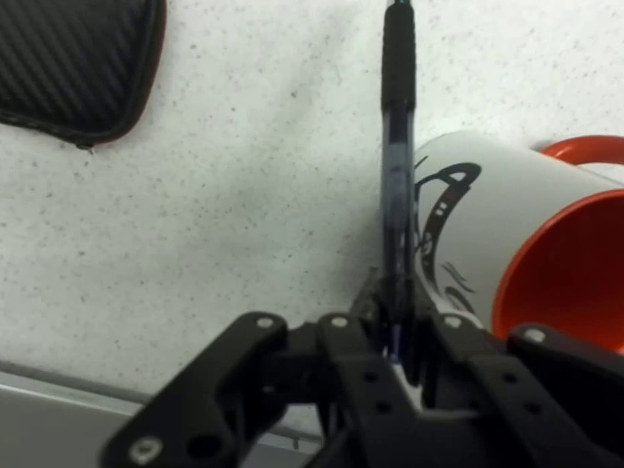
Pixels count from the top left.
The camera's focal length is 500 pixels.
Input: Estimate the real-world distance between the spot at pixel (x=615, y=277) and the spot at pixel (x=211, y=382). I need it in inches.
Output: 7.6 inches
Input: depth check: the spot at pixel (x=615, y=277) vs the black pen at (x=398, y=176), which is farther
Output: The spot at pixel (x=615, y=277)
Input: I'm wondering how far the spot at pixel (x=84, y=269) is from the black pen at (x=398, y=176). I need it in inches.
Output: 6.3 inches
Input: How far into the scene is the spot at pixel (x=514, y=157), counting from the camera, in inches?
Output: 8.5 inches
Input: Depth estimate for the spot at pixel (x=187, y=84), please. I need it in inches.
Output: 8.5 inches
Input: Order the spot at pixel (x=478, y=203) and the spot at pixel (x=211, y=382) by distance to the camera: which is closest?
Output: The spot at pixel (x=211, y=382)
